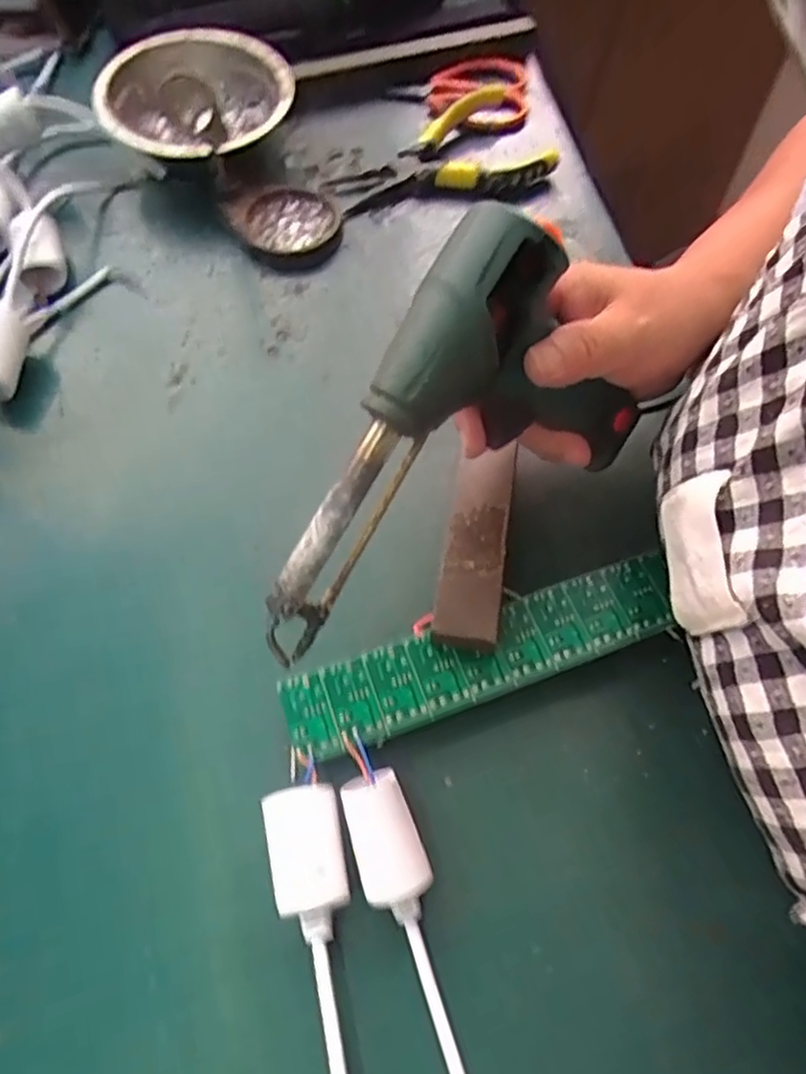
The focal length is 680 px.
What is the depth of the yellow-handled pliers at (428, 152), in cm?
46.9
